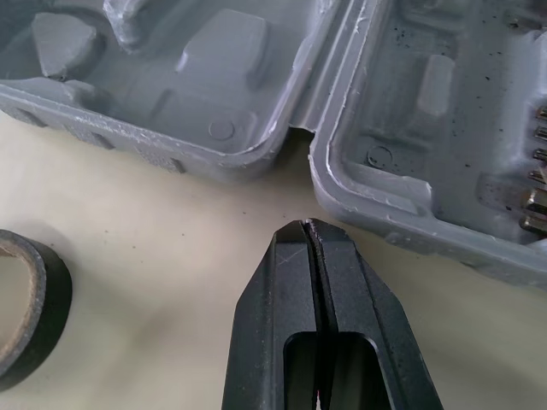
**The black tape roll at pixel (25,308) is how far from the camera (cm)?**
Somewhere near 9.6cm.

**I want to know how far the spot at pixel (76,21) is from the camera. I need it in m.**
0.124m or so.

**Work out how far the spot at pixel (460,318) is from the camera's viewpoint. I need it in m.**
It's about 0.091m away.

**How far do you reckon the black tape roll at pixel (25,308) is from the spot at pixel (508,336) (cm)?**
Roughly 13.5cm in a straight line.

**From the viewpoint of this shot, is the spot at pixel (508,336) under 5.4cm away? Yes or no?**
No

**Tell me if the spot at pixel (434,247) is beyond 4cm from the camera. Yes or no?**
Yes

